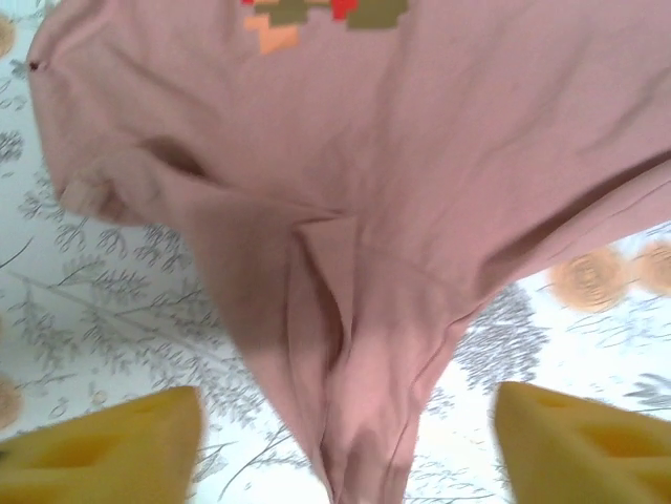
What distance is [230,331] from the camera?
212 mm

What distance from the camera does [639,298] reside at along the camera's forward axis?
20.7 centimetres

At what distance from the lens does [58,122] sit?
0.224 meters

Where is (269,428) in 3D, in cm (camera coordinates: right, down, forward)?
(-3.5, 9.0, 20.8)

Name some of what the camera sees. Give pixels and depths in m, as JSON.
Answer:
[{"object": "strip", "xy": [356, 399], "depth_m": 0.207}]

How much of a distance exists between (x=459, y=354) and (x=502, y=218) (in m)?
0.074

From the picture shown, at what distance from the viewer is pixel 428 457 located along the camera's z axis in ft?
0.673

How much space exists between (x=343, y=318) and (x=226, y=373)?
0.218ft

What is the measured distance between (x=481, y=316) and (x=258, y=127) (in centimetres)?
15.4

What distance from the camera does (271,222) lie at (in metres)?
0.216

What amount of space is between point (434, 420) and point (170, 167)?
0.192 m

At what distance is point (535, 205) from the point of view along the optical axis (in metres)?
0.213

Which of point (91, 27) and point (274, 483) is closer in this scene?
point (274, 483)

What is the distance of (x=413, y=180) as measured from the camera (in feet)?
0.708

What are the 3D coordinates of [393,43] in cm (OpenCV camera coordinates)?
(3.0, -11.4, 22.1)

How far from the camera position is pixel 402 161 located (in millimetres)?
217
